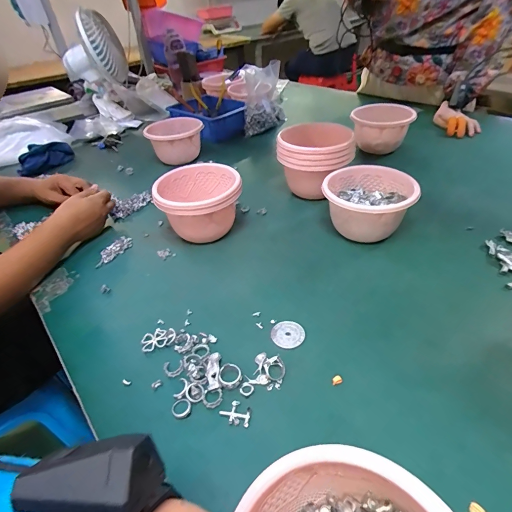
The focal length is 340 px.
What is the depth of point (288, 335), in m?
0.44
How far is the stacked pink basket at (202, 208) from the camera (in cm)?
61.2
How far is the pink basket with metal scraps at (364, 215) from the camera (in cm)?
59.2
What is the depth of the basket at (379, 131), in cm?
84.5
